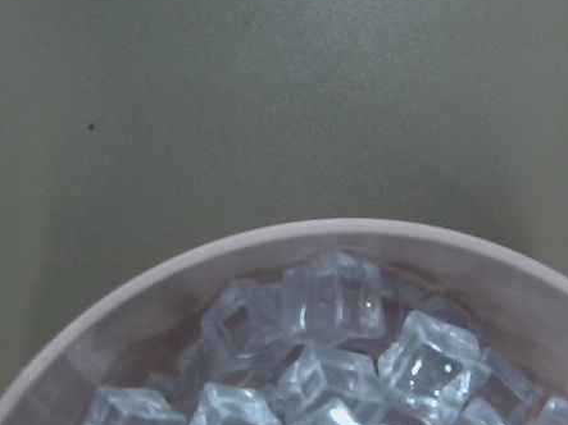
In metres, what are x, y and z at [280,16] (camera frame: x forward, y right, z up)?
(0.245, -0.001, 0.080)

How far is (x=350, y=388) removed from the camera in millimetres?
171

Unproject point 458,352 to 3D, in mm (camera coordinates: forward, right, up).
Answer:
(170, 51, -41)

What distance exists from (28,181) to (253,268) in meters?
0.123

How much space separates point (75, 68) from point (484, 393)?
0.196 metres

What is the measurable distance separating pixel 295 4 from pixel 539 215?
13.1cm

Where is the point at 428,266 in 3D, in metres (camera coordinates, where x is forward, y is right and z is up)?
(0.160, 0.040, -0.015)

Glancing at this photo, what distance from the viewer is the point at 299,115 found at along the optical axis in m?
0.242

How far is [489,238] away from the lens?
0.782 feet

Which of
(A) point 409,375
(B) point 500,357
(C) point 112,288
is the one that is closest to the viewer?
(A) point 409,375

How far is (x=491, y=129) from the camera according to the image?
241mm

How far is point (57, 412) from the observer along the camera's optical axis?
16.3 cm

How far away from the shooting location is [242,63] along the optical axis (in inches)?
9.61

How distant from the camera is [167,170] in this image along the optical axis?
241 millimetres

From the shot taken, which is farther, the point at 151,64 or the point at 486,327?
the point at 151,64

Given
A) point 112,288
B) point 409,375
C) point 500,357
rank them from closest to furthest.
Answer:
point 409,375 < point 500,357 < point 112,288

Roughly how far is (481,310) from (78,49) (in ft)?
0.605

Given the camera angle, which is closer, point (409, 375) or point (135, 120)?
point (409, 375)

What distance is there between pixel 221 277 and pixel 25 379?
0.054m

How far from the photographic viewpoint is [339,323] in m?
0.170

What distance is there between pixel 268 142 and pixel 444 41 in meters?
0.083

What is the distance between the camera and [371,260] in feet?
0.544

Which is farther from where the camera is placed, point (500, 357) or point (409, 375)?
point (500, 357)
